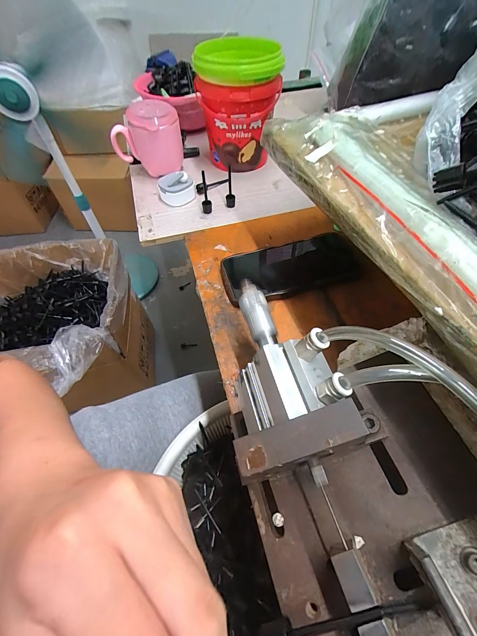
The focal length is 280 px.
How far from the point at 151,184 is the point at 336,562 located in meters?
0.534

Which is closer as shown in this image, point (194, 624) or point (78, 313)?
point (194, 624)

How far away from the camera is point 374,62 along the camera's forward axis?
33.0cm

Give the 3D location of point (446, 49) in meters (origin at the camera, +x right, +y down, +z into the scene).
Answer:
(0.217, -0.280, 0.290)

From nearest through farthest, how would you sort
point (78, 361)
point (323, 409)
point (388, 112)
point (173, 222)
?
point (323, 409)
point (388, 112)
point (173, 222)
point (78, 361)

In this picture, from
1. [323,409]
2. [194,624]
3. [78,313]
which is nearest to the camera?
[194,624]

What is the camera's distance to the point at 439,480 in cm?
17.4

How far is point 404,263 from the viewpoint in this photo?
170 mm

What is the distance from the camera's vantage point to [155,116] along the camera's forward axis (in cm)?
42.3

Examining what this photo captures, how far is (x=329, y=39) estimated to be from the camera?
0.542 m

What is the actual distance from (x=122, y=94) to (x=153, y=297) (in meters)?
0.932

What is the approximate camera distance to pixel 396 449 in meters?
0.189

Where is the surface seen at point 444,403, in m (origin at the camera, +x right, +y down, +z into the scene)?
(0.153, 0.063, 0.206)

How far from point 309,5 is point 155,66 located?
1.137m

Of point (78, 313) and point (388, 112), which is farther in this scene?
point (78, 313)

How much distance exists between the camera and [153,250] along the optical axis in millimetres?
1474

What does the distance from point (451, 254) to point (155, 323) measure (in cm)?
115.8

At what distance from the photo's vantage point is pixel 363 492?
184mm

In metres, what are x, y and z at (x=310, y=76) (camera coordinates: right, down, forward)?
(0.204, -0.690, 0.793)

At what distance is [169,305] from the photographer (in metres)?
1.249

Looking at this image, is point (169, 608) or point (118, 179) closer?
point (169, 608)

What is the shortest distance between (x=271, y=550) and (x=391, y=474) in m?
0.095

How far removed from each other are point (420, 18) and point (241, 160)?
27.2 cm
